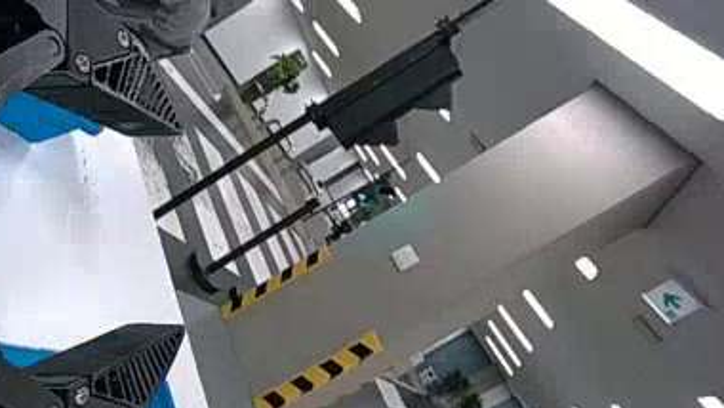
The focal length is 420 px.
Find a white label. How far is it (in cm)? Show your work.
Location: (675, 304)
Endpoints: (659, 314), (684, 288)
Apparent size = √((684 - 659)² + (314 - 288)²) = 36 px
Real size ≈ 24.2 cm
Depth = focal length · real size / apparent size = 420 · 24.2 / 36 = 282.3 cm
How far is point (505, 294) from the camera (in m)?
2.621
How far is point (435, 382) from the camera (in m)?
10.806
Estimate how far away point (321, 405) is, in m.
2.826
